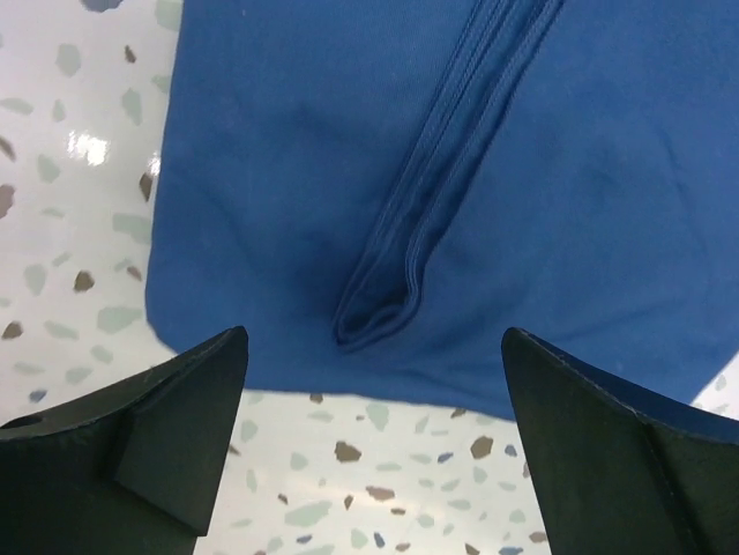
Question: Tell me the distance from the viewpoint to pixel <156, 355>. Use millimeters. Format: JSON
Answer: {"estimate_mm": 242}

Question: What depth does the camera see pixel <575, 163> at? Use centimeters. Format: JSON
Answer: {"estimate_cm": 16.0}

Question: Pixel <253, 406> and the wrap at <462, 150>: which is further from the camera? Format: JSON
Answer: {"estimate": "pixel <253, 406>"}

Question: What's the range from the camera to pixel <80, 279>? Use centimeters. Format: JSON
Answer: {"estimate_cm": 21.9}

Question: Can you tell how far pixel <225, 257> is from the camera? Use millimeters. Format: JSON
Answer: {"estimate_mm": 187}

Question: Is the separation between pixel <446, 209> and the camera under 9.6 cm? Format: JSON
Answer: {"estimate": false}

